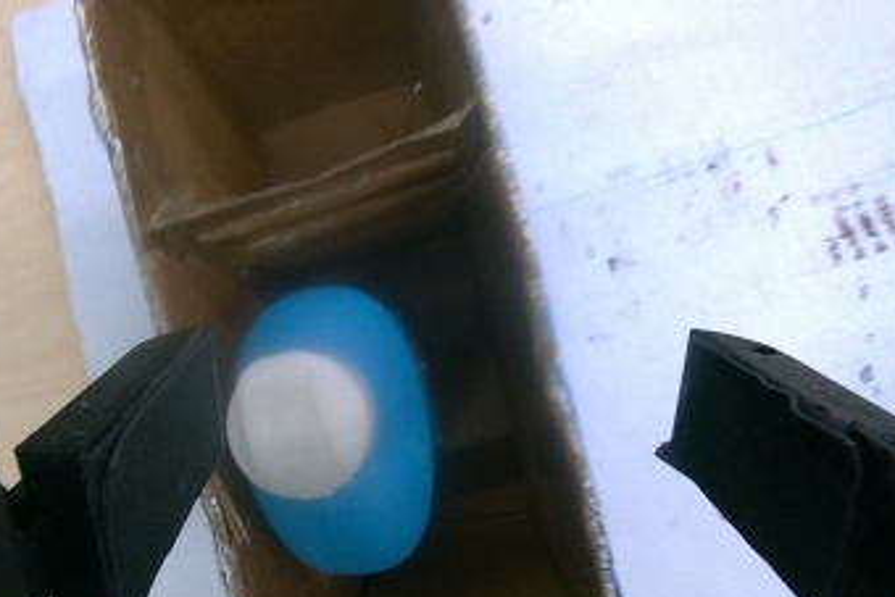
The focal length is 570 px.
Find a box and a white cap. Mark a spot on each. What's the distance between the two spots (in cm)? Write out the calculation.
Box: pixel (293, 117), depth ≈ 32.1 cm
White cap: pixel (301, 419), depth ≈ 12.2 cm
Offset across the image ≈ 13.9 cm
Depth offset = 32.1 - 12.2 = 19.9 cm
Total distance = √(offset across the image² + depth offset²) = √(13.9² + 19.9²) = 24.3 cm
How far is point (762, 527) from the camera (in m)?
0.078
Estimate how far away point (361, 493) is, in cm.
13.8
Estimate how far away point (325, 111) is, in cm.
32.2
